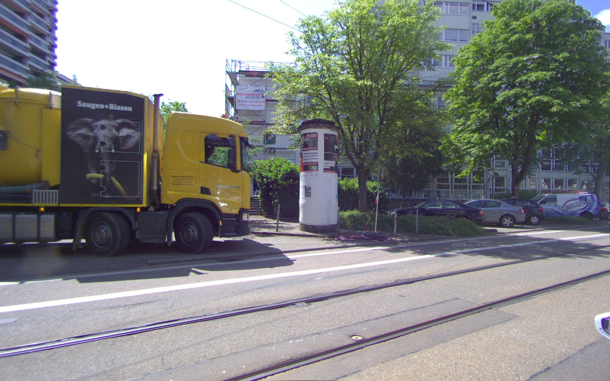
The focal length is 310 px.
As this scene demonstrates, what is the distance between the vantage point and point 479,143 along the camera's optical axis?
61.5 ft

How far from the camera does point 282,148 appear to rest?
2759 centimetres

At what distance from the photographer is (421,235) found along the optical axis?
11.8 metres

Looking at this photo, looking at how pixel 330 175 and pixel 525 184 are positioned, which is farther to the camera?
pixel 525 184

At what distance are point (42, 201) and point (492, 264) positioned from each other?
1004 centimetres

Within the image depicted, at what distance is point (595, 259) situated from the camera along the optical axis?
7.49 m

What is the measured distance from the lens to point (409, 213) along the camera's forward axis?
1409cm

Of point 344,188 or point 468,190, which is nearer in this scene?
point 344,188

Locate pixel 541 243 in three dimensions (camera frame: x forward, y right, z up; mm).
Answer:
(10098, 7545, -1562)

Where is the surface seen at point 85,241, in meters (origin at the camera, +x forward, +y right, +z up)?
(8.88, -6.31, -1.32)

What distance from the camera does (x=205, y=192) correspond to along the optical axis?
8.06 meters

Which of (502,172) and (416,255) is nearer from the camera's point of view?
(416,255)

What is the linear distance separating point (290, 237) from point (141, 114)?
5.77 m

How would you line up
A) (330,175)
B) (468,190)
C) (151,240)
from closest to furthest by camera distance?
1. (151,240)
2. (330,175)
3. (468,190)

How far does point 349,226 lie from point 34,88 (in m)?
10.9

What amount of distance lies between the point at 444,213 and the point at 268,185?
9574mm

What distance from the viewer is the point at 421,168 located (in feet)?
67.6

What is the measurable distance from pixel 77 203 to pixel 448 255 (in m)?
8.96

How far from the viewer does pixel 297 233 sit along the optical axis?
11.4 metres

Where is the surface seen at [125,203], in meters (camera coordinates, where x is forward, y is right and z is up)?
(7.53, -4.39, -0.26)

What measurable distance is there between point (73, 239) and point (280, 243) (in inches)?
234

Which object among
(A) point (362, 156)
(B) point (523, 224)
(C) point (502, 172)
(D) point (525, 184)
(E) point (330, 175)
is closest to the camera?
(E) point (330, 175)

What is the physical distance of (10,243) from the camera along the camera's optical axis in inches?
323
